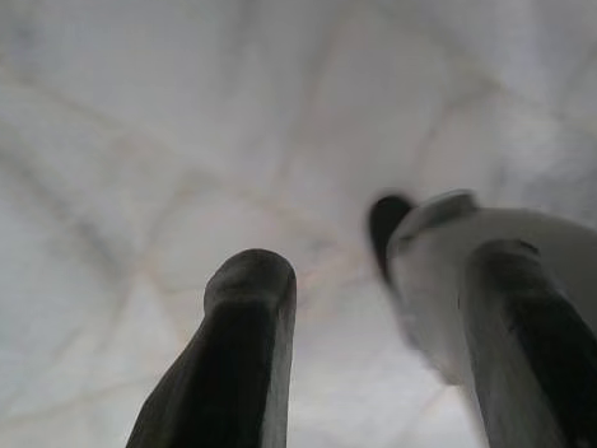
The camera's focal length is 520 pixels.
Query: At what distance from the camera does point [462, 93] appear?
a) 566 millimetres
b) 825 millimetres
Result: a) 566 millimetres
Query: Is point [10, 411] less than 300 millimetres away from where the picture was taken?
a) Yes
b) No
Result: b) No
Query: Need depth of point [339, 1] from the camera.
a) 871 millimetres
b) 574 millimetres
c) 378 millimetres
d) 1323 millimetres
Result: b) 574 millimetres
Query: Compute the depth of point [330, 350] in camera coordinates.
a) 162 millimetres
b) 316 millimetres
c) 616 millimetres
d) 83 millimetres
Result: c) 616 millimetres
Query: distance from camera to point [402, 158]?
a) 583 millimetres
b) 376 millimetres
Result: a) 583 millimetres
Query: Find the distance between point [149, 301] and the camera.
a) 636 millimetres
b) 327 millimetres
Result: a) 636 millimetres
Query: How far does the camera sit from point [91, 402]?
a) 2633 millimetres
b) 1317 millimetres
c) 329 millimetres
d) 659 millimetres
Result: d) 659 millimetres
